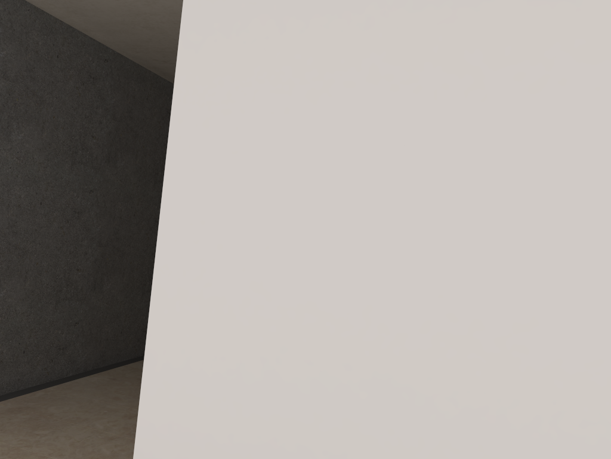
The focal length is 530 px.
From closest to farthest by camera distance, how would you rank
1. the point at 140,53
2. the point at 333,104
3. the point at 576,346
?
1. the point at 576,346
2. the point at 333,104
3. the point at 140,53

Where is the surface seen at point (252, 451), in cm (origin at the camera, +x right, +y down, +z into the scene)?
(-17, 69, 164)

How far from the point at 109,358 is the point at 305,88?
11.5 feet

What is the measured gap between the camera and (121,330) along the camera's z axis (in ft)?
14.7

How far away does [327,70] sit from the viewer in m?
1.62

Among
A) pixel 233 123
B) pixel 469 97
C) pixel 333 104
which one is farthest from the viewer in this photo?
pixel 233 123

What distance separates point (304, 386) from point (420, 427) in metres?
0.35

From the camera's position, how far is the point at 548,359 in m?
1.39

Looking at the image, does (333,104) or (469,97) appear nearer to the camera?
(469,97)

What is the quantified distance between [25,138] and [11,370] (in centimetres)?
151

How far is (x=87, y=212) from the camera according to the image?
3.98 meters

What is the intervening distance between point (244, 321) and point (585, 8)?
4.29ft

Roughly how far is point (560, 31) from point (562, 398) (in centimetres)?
97

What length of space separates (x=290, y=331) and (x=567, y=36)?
1.13 m

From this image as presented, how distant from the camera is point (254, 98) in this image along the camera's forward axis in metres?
1.70

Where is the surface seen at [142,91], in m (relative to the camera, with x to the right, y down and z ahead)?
(-1.37, -1.17, 4.47)

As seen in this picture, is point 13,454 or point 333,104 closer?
point 333,104

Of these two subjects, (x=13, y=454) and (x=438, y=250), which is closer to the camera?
(x=438, y=250)

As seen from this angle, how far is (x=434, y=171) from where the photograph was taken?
1.51 m

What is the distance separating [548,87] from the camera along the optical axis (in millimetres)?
1420

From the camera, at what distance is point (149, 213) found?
4.71m

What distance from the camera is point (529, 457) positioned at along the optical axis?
54.6 inches

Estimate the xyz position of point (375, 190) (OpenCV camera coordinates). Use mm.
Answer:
(205, -113, 1558)
